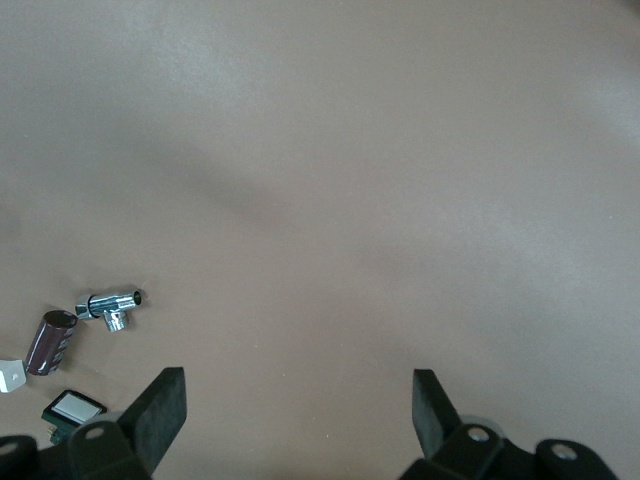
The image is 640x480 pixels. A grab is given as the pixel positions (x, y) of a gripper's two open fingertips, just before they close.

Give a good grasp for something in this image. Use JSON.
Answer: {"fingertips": [[34, 329], [78, 350]]}

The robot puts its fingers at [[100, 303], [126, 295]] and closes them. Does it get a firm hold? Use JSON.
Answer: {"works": false, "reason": "too_narrow"}

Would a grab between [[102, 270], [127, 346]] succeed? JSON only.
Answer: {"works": true}

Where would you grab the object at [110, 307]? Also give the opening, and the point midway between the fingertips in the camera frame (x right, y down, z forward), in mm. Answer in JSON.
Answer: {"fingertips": [[109, 281], [122, 335]], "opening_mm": 58, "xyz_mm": [-209, 66, 389]}

